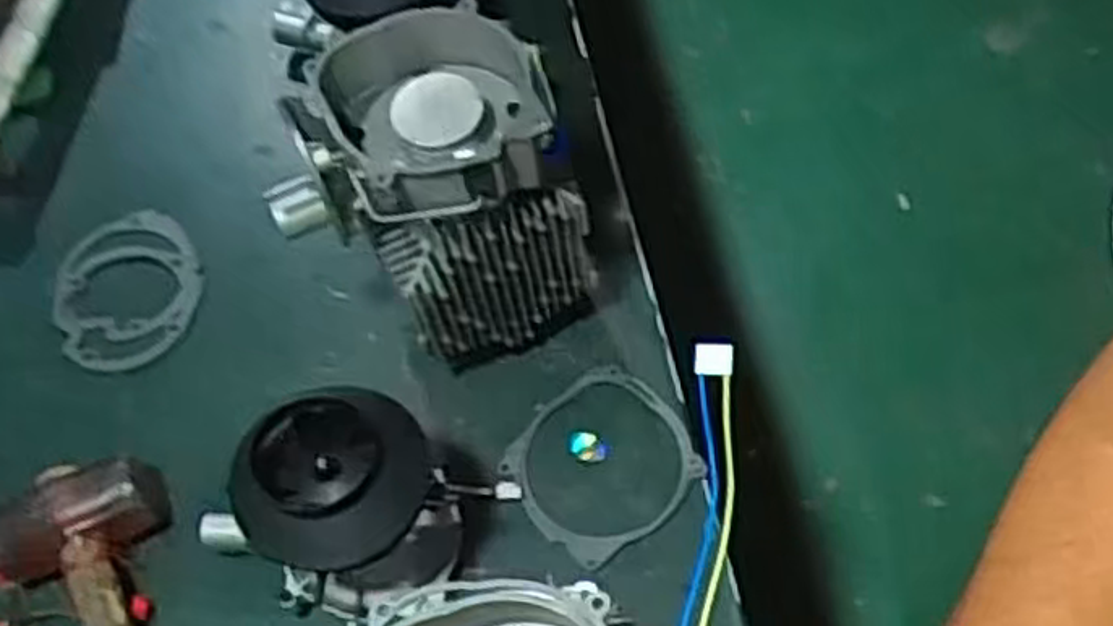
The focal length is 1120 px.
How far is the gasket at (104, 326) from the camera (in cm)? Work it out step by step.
Edges: (128, 214), (127, 373)
Real span ≈ 11.4 cm
Span in the image = √((128 - 127)² + (373 - 214)²) = 159 px
Distance = focal length · real span / span in the image = 1120 · 11.4 / 159 = 80.3 cm
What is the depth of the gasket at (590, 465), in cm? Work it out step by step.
Edges: (533, 526), (682, 416)
Real span ≈ 12.1 cm
Span in the image = √((682 - 533)² + (526 - 416)²) = 185 px
Distance = focal length · real span / span in the image = 1120 · 12.1 / 185 = 73.3 cm
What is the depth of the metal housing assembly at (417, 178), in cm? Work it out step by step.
Edges: (461, 0), (461, 367)
Real span ≈ 22.6 cm
Span in the image = 367 - 0 = 367 px
Distance = focal length · real span / span in the image = 1120 · 22.6 / 367 = 69.0 cm
